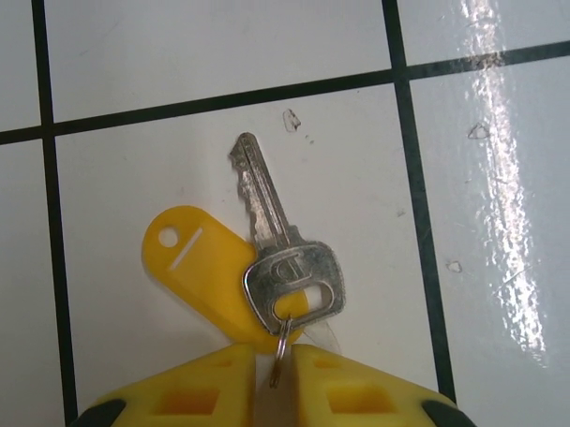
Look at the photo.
Q1. If the gripper were directly over the key at pixel [292, 262] but should be over the yellow tag at pixel [204, 266], which way should it shift to correct the error, left or right?
A1. left

Q2. Someone faces the lens and wants the key at pixel [292, 262]. Starting from the yellow tag at pixel [204, 266], which way should they reach, their right or left?
A2. left

